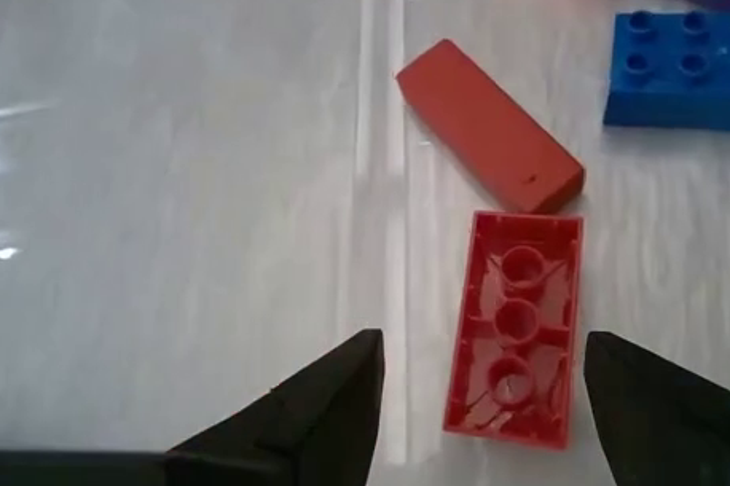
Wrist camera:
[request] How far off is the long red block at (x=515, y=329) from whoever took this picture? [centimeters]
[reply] 14.5
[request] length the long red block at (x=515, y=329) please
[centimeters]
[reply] 6.3
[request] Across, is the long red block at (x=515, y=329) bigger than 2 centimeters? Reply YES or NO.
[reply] YES.
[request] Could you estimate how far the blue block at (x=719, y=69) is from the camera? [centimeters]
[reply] 15.8
